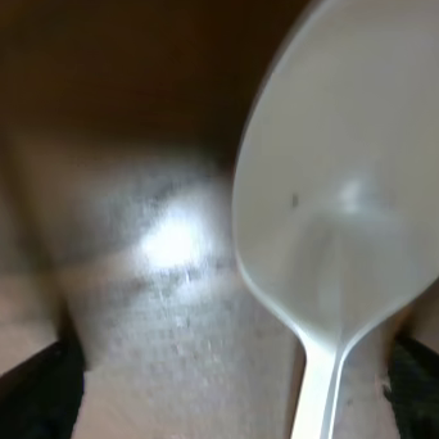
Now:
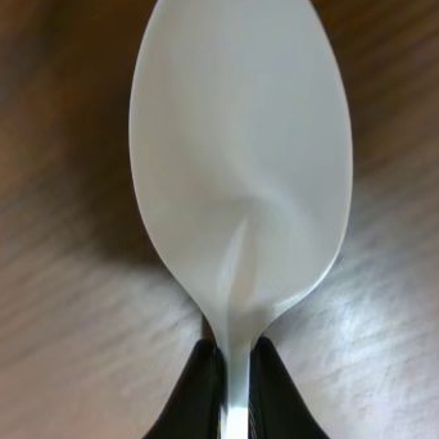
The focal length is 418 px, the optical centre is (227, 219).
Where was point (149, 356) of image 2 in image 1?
[352, 430]
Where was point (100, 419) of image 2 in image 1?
out of view
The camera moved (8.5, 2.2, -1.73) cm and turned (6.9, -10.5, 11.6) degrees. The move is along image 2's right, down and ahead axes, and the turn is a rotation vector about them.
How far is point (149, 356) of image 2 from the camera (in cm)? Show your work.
Same point in image 1: (352, 430)
Lens distortion: small
With the camera's turn undone = (352, 430) rotated by (-6.9, 10.5, -11.6) degrees = (508, 477)
Parallax in x = 508 − 149 = 359 px
Pixels from centre = 508 − 227 = 281 px
Depth = (focal length × move right − pixels from centre × move ahead) ÷ parallax = (418 × 8.5 − 281 × (-1.73)) ÷ 359 = (3553 − (-486.13)) ÷ 359 = 4039.13 ÷ 359 = 11.3 cm
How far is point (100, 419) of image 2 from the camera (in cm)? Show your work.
Same point in image 1: out of view, so can't triangulate
Depth by eye ≈ 12.4 cm
